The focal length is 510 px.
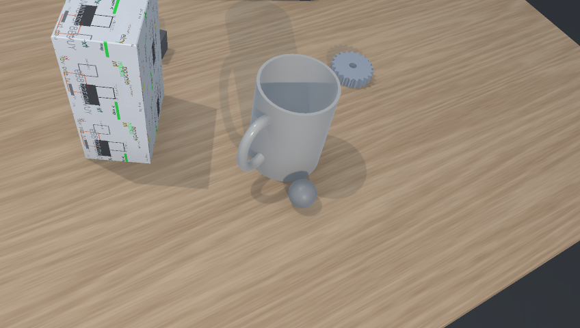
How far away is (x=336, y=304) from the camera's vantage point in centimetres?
47.5

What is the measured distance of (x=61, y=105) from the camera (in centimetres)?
56.2

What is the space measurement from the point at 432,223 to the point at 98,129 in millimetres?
355

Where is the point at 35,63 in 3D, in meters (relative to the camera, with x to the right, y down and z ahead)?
(-0.296, -0.117, 0.592)

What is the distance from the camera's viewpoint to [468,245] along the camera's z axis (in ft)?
1.75

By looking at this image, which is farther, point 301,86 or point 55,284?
point 301,86

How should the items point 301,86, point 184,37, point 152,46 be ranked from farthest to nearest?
point 184,37
point 301,86
point 152,46

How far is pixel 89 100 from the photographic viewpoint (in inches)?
17.93

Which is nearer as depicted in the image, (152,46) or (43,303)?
(43,303)

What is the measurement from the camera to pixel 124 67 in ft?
1.39

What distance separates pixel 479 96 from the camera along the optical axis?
2.216 ft

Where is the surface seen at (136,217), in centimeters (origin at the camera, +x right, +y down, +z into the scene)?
(-15.0, 5.2, 49.6)

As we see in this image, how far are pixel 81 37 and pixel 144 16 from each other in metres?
0.06

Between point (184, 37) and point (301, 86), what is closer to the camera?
point (301, 86)

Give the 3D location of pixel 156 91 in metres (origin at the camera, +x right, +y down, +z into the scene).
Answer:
(-0.140, -0.075, 0.531)

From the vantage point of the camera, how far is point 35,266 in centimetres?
45.3

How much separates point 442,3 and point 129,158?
540 millimetres

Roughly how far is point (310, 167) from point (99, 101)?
0.22 metres

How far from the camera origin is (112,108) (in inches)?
18.28

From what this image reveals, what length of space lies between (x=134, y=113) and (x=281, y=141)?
140mm

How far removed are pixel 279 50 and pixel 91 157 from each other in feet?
0.91

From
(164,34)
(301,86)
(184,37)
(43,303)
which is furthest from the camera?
(184,37)

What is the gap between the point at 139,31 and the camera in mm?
416
